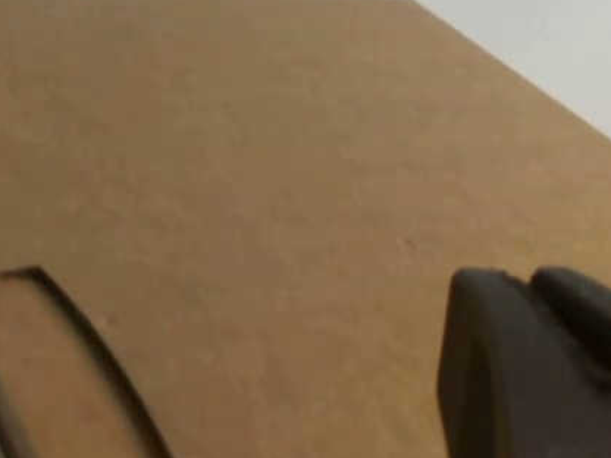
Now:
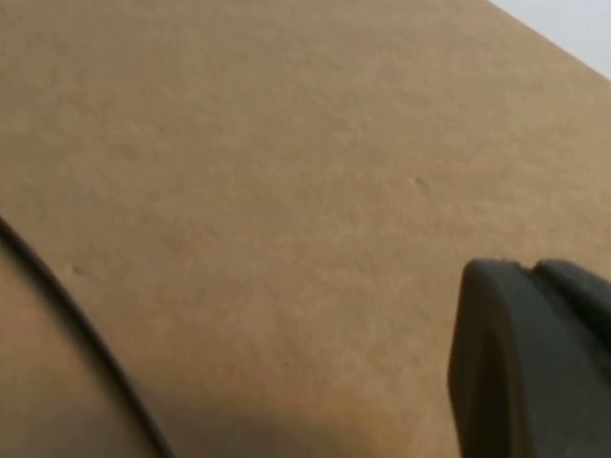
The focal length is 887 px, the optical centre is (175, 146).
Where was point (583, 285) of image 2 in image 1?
on the gripper
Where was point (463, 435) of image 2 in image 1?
on the gripper
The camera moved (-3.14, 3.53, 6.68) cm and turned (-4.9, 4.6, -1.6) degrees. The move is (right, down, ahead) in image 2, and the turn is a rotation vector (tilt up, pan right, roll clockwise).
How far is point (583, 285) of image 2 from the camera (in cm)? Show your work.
Match in image 1: it moves with the camera, so can't triangulate
Depth by eye ≈ 10.5 cm
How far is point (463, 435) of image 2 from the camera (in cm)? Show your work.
Match in image 1: it moves with the camera, so can't triangulate
Depth by eye ≈ 11.0 cm
